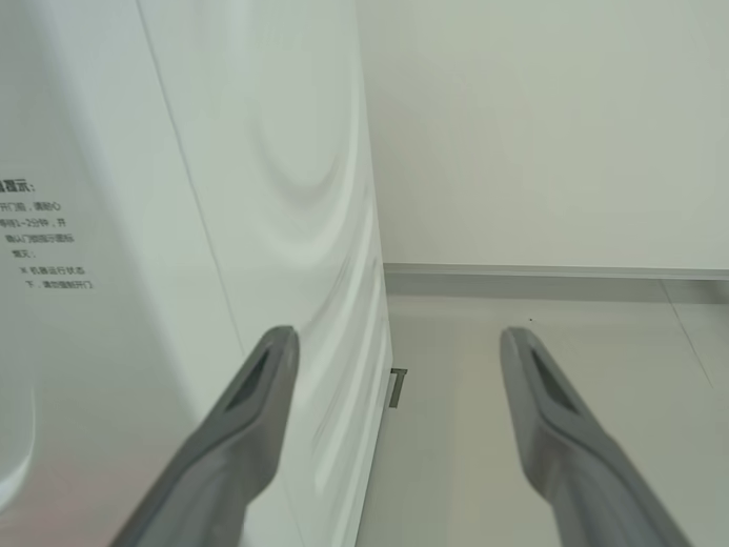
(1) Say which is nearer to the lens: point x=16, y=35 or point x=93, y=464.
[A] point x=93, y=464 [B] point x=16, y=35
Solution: B
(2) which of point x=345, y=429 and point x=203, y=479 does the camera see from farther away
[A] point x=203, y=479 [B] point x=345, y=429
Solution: B
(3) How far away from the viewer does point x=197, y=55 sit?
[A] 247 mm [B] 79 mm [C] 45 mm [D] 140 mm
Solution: A
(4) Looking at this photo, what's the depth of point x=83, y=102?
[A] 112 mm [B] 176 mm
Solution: B
